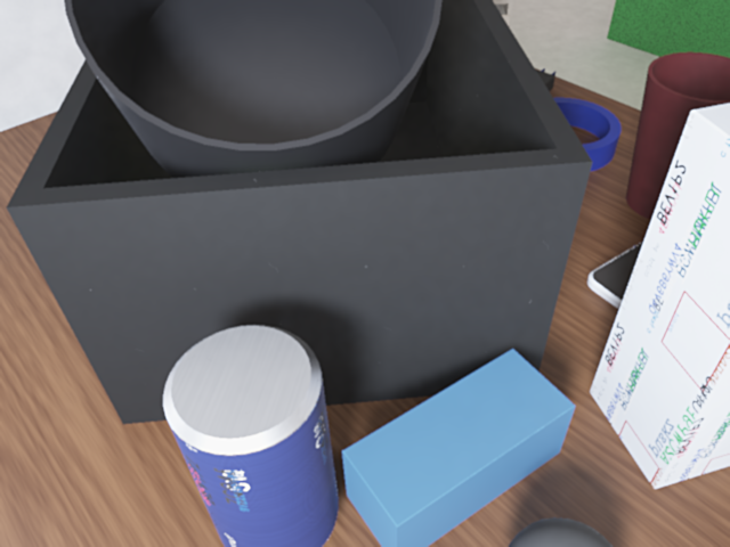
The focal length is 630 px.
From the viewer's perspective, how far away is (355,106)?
37.5cm

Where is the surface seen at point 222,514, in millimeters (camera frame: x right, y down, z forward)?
(-64, 109, 284)

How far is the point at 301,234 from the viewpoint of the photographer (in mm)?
299

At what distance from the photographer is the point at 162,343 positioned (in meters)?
0.343

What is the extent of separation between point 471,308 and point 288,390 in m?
0.129

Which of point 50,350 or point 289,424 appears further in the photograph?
point 50,350

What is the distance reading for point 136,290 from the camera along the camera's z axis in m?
0.314

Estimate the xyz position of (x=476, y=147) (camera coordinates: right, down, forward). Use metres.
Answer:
(0.080, -0.091, 0.455)

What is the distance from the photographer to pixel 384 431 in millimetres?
326

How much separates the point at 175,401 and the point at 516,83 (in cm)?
24.2

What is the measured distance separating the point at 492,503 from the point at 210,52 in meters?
0.305

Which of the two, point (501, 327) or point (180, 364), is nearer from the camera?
point (180, 364)

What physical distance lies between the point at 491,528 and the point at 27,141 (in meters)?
0.576

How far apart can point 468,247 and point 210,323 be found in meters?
0.141

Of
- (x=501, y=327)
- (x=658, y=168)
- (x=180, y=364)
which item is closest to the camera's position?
(x=180, y=364)

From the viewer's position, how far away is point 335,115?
1.222ft

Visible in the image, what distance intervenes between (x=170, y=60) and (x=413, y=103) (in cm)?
34.0

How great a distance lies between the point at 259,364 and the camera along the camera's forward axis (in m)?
0.268

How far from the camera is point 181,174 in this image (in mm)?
332

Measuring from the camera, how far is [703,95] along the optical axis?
1.623ft

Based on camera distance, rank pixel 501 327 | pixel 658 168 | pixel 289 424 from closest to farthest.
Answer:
pixel 289 424
pixel 501 327
pixel 658 168

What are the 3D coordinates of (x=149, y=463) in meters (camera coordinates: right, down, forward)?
(-0.127, 0.112, 0.372)

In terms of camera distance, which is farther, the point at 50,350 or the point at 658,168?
the point at 658,168
